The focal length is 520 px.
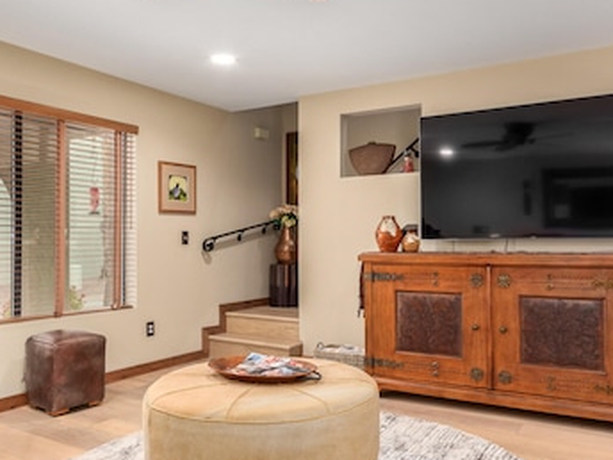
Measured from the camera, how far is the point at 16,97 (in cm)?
358

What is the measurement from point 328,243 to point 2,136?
2510 mm

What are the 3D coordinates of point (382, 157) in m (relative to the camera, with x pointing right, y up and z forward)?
(0.63, 0.59, 4.28)

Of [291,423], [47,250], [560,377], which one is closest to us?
[291,423]

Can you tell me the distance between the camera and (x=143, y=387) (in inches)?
156

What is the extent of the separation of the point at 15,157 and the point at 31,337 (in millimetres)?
1216

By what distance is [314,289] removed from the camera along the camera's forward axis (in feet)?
14.9

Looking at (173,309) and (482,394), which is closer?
(482,394)

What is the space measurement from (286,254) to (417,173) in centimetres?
171

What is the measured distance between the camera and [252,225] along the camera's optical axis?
18.2 feet

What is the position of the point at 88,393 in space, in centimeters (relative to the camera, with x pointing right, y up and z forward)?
(-143, -108, 346)

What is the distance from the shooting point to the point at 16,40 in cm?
343

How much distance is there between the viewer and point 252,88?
174 inches

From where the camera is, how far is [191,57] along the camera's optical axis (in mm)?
3698

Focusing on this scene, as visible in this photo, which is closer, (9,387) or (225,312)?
(9,387)

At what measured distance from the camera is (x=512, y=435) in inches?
115

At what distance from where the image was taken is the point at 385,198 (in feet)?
13.9

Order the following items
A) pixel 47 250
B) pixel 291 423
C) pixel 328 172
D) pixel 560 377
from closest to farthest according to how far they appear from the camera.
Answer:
pixel 291 423 → pixel 560 377 → pixel 47 250 → pixel 328 172

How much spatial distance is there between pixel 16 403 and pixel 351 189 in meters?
2.87

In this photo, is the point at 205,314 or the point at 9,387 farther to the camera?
the point at 205,314

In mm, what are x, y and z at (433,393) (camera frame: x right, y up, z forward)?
(864, -1103, 3469)

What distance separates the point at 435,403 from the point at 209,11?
9.38 ft

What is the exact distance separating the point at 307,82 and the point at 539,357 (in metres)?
2.68
